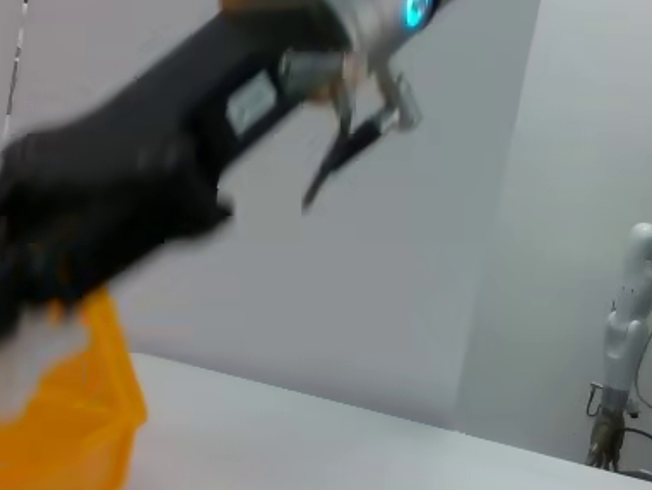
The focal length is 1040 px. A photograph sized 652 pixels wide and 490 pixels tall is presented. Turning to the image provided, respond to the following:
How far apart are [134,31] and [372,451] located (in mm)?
374

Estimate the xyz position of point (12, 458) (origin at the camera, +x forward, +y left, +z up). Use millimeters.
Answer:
(490, 147, -100)

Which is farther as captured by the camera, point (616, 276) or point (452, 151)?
point (616, 276)

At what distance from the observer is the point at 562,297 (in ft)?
8.137

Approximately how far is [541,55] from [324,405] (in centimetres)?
179.3

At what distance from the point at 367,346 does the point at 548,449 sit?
6.127 feet

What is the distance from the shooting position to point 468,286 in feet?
2.611

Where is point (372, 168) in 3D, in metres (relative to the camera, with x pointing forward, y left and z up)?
(0.797, -0.035, 0.058)

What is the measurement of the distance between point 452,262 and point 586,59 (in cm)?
174.2

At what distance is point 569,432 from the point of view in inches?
99.61

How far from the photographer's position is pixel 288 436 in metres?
0.694

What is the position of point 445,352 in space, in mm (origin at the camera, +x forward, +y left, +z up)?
(799, -91, -81)

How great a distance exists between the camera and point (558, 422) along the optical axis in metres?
2.526

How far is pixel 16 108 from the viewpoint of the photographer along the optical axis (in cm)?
83.4

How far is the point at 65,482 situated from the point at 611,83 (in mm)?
2176

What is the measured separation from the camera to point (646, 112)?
2411mm

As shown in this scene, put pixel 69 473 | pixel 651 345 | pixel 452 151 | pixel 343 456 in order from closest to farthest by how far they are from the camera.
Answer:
1. pixel 69 473
2. pixel 343 456
3. pixel 452 151
4. pixel 651 345

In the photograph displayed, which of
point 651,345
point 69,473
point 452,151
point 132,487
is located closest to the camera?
point 69,473

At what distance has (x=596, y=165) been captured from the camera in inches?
95.84

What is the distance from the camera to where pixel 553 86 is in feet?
7.942

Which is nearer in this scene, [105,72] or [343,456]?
[343,456]

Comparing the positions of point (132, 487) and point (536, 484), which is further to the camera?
point (536, 484)

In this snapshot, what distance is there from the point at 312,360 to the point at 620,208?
1777 mm
